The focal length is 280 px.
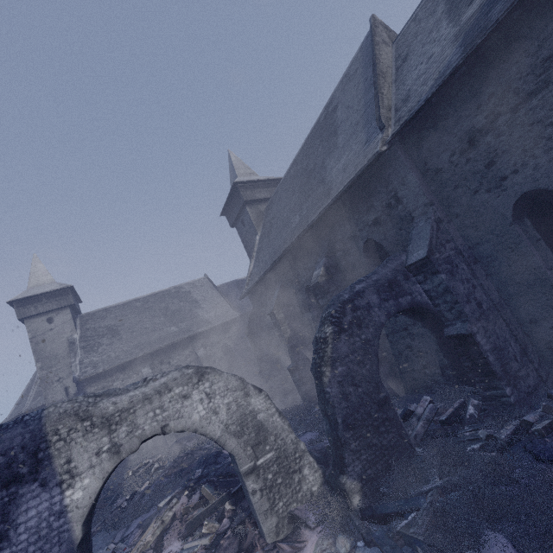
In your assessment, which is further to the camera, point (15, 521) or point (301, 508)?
point (301, 508)

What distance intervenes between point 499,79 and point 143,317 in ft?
89.2

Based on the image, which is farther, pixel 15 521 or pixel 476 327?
pixel 476 327

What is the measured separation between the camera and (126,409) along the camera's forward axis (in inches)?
220

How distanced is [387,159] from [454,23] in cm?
340

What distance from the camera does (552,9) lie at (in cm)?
500

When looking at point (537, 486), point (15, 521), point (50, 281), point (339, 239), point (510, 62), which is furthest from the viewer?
point (50, 281)

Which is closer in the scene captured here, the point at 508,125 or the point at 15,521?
the point at 15,521

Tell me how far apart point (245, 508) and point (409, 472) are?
3986 millimetres

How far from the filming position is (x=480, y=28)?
5.88 metres

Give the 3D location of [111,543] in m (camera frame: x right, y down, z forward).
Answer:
(-5.47, 8.82, 9.15)

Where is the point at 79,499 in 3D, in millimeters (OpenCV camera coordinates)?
(-3506, 3966, 4910)

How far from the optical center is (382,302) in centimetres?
712

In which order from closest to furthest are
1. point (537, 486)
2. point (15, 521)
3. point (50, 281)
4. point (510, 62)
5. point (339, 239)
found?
point (537, 486)
point (15, 521)
point (510, 62)
point (339, 239)
point (50, 281)

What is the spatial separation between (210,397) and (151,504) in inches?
317

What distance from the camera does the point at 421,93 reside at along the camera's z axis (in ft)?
23.7

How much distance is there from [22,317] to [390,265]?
91.1ft

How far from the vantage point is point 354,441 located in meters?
5.71

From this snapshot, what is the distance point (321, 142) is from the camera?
43.2 feet

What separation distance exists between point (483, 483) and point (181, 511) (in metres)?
8.14

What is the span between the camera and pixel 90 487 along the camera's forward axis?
501 cm

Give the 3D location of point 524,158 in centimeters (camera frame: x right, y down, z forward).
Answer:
(526, -250, 586)

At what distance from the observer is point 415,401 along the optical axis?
9.02m
